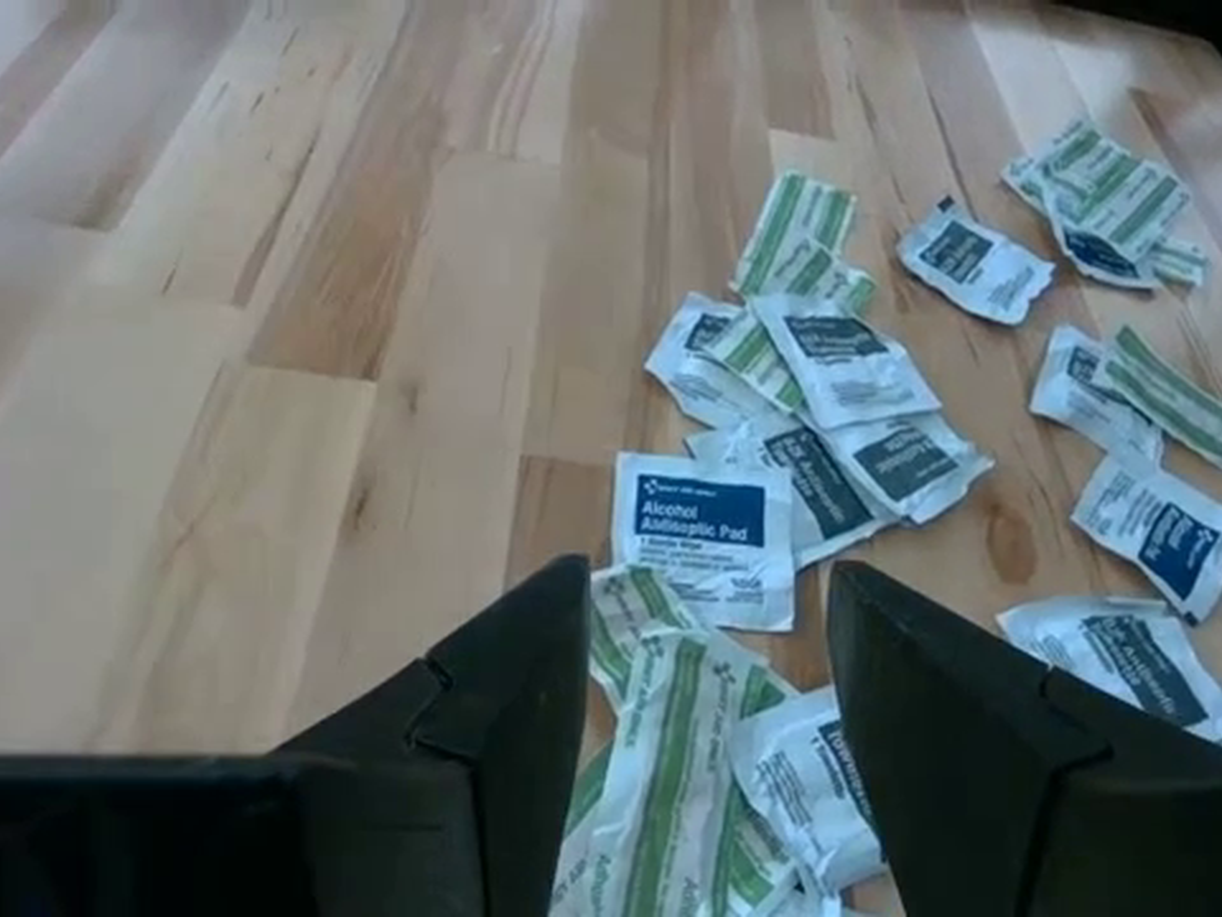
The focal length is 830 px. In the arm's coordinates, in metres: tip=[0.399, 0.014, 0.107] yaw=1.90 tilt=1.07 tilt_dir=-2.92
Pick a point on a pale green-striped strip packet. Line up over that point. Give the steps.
Pale green-striped strip packet: pixel (655, 739)
Going straight down, the gripper lands at: (613, 831)
Gap right in the image ≈ 0.009 m
Gap up in the image ≈ 0.019 m
Image right, in the arm's axes = (cos(yaw), sin(yaw)) = (cos(1.90), sin(1.90)) = (-0.323, 0.946)
Image up, in the arm's axes = (-sin(yaw), cos(yaw)) = (-0.946, -0.323)
Move = gap right × image right + gap up × image up = 0.009 × (-0.323, 0.946) + 0.019 × (-0.946, -0.323) = (-0.021, 0.002) m
Goal = tip + move = (0.399, 0.014) + (-0.021, 0.002) = (0.378, 0.016) m
Distance to move = √((-0.021)² + 0.002²) = 0.021 m
Lined up to begin with (within 0.02 m)? 0.021 ≥ 0.02, so no
